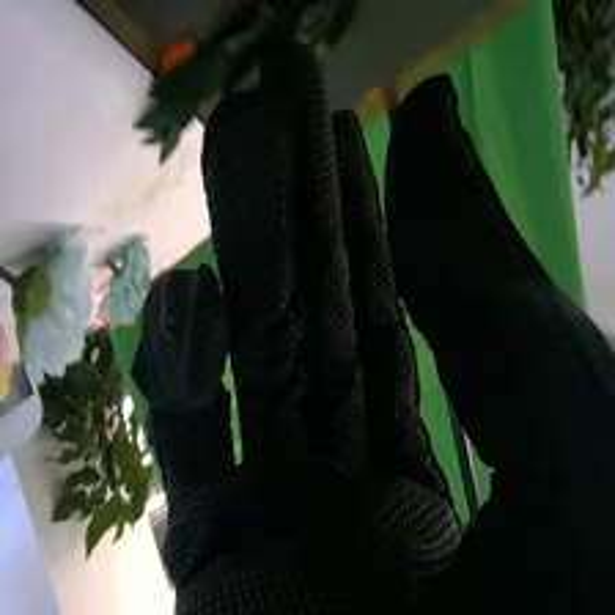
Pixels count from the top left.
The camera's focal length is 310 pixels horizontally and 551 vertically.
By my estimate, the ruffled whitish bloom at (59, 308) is 0.6 ft from the camera.
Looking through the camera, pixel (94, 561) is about 9.3 ft away.
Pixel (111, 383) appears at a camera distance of 9.4 ft.
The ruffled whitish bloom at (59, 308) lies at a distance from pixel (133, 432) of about 10.6 ft.
